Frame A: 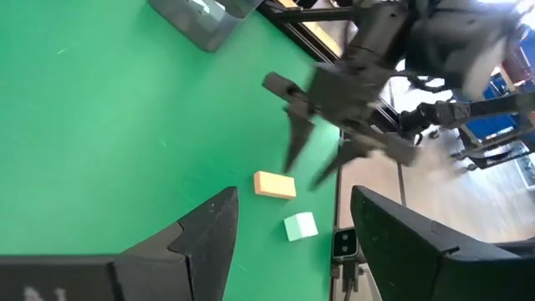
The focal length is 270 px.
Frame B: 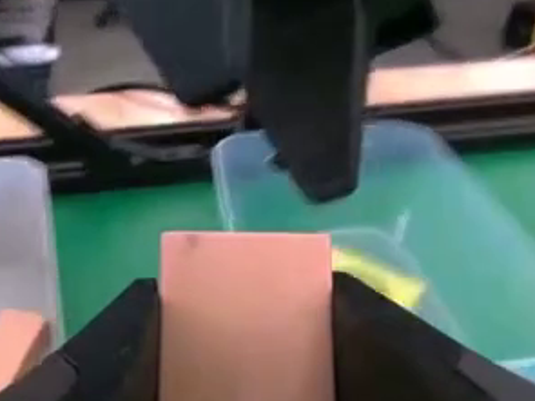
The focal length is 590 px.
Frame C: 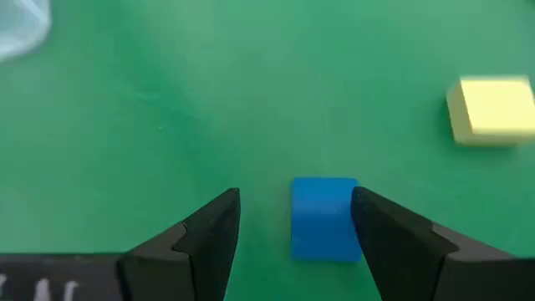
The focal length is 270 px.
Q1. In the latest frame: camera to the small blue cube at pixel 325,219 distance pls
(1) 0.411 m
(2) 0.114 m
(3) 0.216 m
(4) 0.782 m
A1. (2)

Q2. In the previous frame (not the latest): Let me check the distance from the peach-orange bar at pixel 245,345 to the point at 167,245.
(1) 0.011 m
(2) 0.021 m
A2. (2)

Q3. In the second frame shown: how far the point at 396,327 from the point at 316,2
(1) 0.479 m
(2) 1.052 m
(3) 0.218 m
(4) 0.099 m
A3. (4)

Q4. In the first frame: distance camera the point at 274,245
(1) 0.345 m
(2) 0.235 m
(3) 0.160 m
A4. (1)

